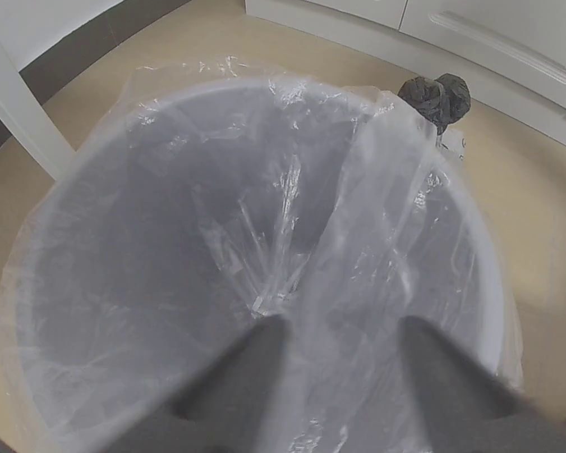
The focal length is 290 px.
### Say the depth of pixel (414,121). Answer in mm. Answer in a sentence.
The camera is 134mm from pixel (414,121).

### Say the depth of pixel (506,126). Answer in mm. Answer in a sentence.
The camera is 455mm from pixel (506,126).

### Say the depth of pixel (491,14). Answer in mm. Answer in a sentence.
The camera is 322mm from pixel (491,14).

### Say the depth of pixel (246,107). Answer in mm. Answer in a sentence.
The camera is 158mm from pixel (246,107).

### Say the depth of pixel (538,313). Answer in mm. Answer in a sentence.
The camera is 312mm from pixel (538,313).

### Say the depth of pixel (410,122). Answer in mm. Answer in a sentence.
The camera is 134mm from pixel (410,122).

